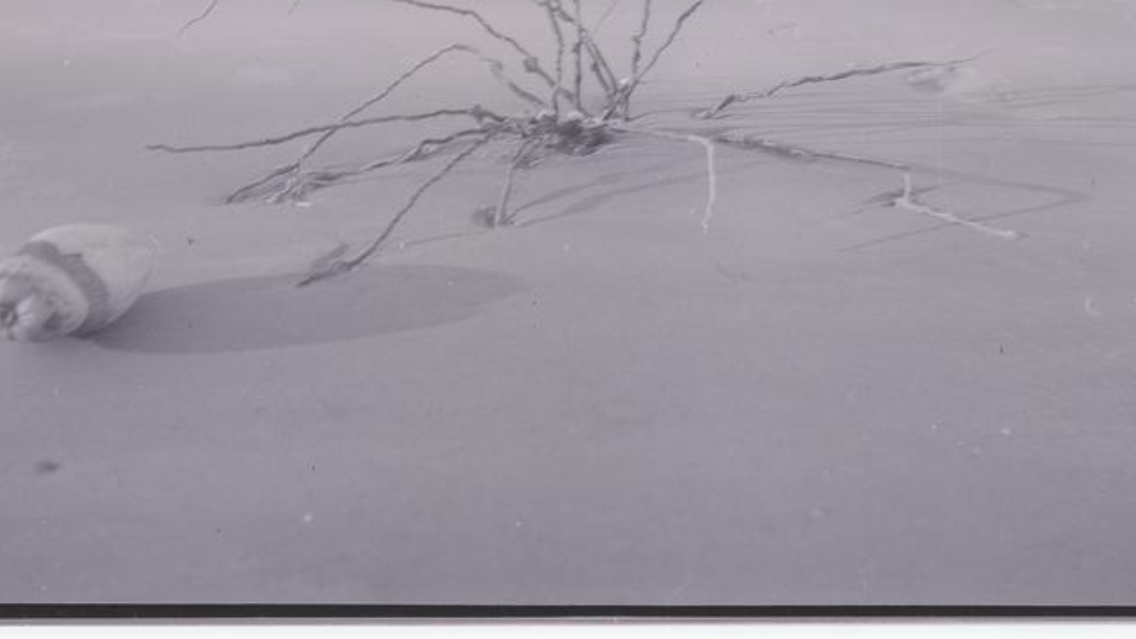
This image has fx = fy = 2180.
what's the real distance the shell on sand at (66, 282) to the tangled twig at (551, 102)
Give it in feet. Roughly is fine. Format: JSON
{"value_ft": 1}

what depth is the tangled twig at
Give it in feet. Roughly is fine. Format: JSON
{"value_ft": 5}

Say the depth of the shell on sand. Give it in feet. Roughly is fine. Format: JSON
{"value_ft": 5}

